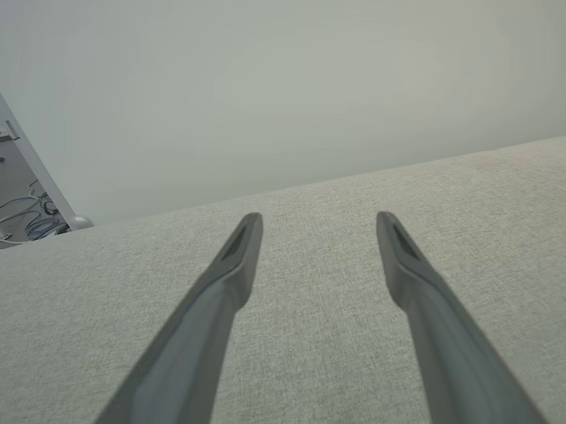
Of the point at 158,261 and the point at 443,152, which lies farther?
the point at 443,152

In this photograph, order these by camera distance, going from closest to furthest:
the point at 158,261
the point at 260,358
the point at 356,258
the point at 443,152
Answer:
the point at 260,358 < the point at 356,258 < the point at 158,261 < the point at 443,152

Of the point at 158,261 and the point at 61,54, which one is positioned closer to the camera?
the point at 158,261

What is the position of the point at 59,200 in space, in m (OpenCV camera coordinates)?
(-0.461, -0.024, 0.627)

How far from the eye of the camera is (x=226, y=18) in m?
0.443

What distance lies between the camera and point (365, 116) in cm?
53.8

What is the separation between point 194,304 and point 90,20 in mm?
556

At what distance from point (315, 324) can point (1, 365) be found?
0.220 meters

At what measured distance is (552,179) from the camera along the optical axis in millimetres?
284

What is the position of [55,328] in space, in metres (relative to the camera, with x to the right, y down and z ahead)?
(-0.170, 0.088, 0.227)

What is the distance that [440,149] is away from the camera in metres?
0.581

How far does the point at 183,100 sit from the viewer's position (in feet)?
1.686

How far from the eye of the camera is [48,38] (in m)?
0.453

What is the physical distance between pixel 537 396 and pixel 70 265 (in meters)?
0.376

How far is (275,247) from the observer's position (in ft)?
0.859

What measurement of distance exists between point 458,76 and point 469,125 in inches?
4.34

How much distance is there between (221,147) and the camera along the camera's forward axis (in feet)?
1.858
